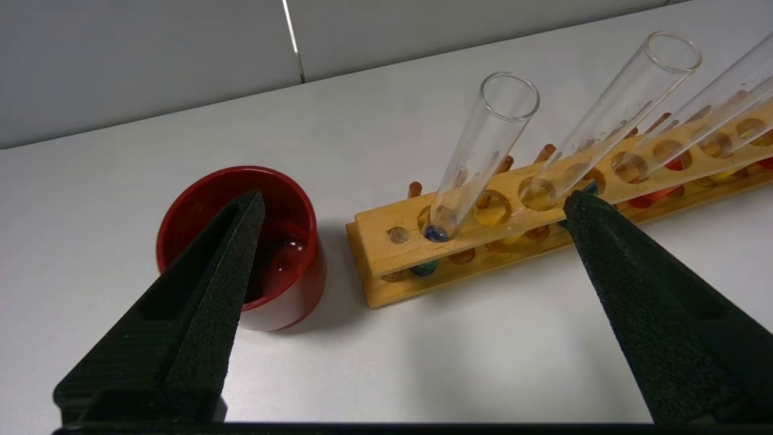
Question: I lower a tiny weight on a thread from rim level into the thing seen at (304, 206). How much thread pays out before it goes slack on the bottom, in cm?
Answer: 9

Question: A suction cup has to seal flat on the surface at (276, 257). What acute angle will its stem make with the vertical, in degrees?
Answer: 9

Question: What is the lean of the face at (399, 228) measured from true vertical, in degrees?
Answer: 87

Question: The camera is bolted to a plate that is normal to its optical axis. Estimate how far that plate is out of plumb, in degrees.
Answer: 65

